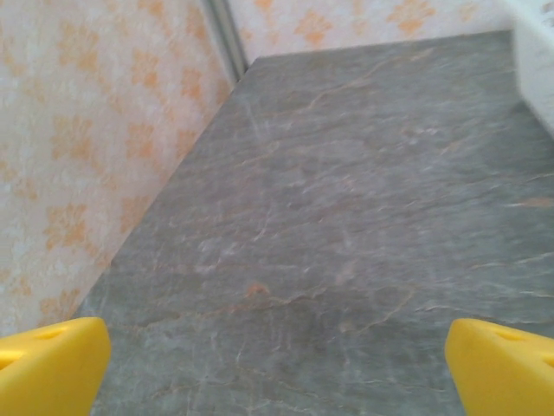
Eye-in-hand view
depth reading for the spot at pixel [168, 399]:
9.6 inches.
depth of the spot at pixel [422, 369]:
8.4 inches.
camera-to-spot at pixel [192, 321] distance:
11.1 inches.
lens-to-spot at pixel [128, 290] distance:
12.7 inches.
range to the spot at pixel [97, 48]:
14.8 inches.
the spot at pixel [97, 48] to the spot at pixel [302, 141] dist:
9.9 inches.
